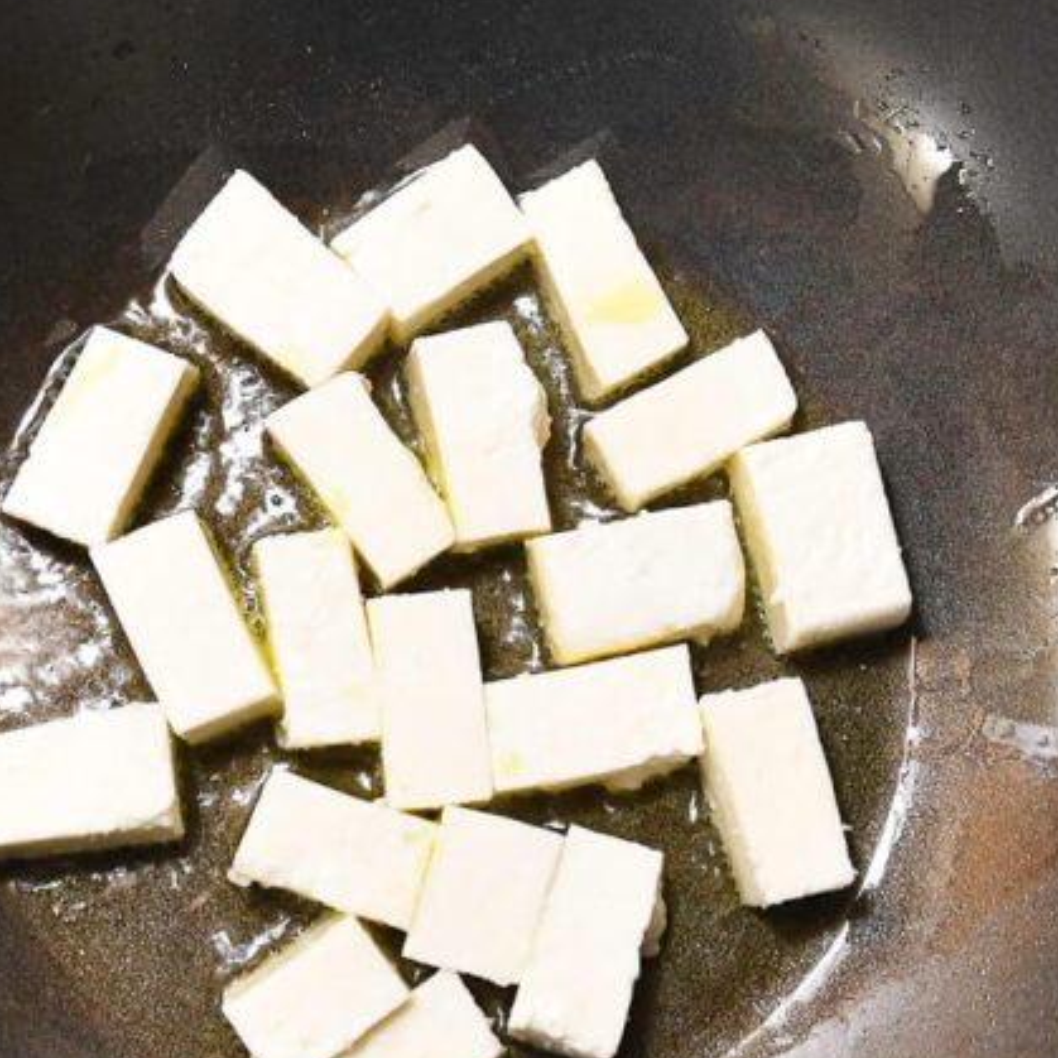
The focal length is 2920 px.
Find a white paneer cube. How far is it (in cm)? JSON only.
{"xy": [599, 284], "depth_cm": 47.1}
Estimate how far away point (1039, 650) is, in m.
0.461
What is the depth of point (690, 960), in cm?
46.5
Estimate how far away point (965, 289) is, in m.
0.468
